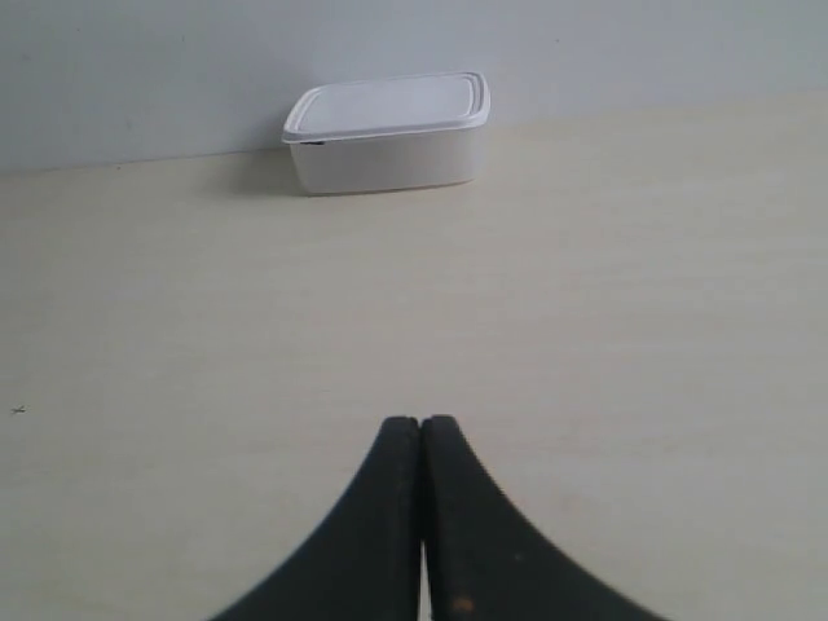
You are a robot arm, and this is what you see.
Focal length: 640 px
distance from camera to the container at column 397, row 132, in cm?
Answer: 55.0 cm or so.
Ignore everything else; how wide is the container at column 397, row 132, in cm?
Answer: I'd estimate 17.2 cm.
